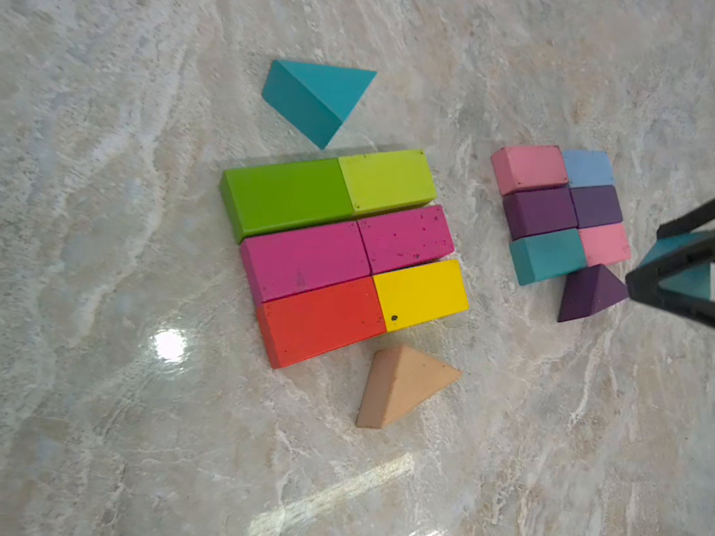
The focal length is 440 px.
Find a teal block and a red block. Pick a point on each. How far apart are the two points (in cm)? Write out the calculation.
Teal block: pixel (314, 95), depth ≈ 22.0 cm
Red block: pixel (314, 322), depth ≈ 21.5 cm
Difference in the image plane ≈ 10.6 cm
Depth difference = 22.0 − 21.5 = 0.5 cm
Straight-line distance = √(difference in the image plane² + depth difference²) = √(10.6² + 0.5²) = 10.6 cm
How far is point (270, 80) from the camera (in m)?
0.223
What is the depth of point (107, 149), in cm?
19.5
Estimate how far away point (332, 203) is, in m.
0.230
